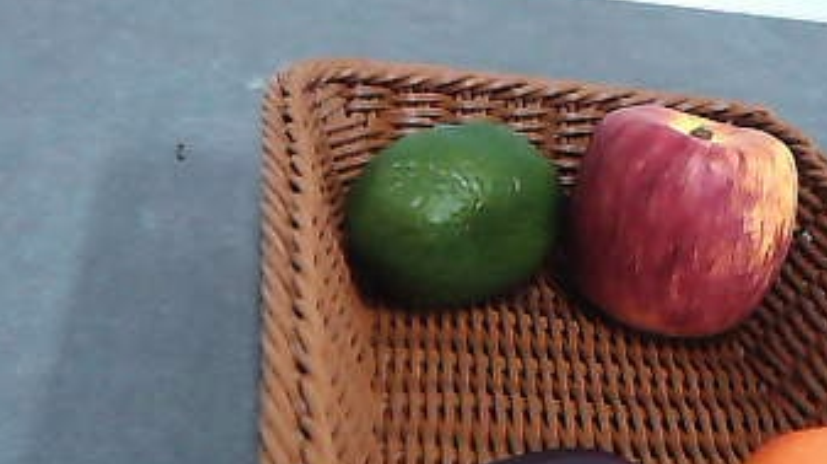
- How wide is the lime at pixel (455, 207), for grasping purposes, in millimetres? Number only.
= 71
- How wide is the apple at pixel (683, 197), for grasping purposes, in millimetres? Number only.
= 68
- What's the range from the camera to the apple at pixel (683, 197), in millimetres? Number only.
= 334
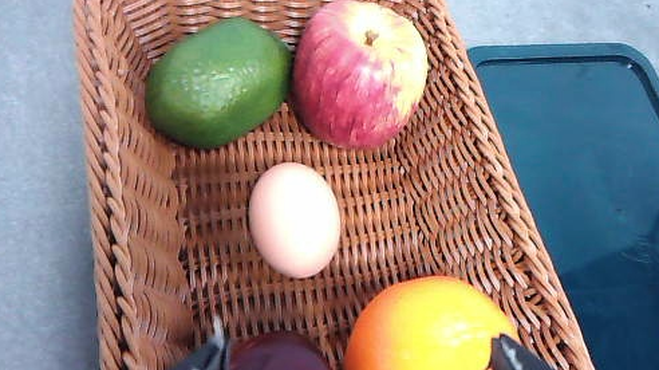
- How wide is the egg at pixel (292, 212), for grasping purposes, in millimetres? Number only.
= 43
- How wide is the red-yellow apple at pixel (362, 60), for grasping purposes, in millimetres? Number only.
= 67
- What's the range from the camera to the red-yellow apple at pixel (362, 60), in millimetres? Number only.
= 297
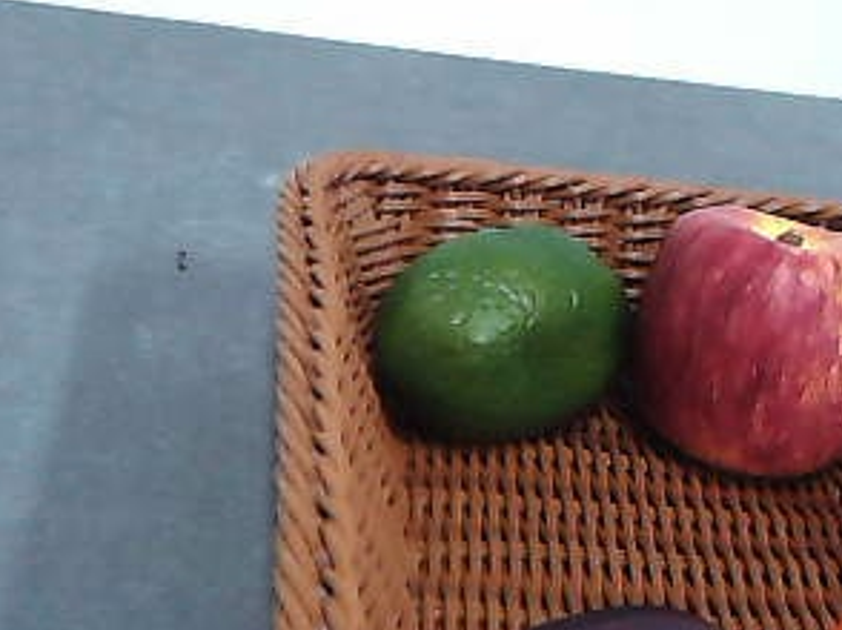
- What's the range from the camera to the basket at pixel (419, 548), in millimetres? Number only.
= 325
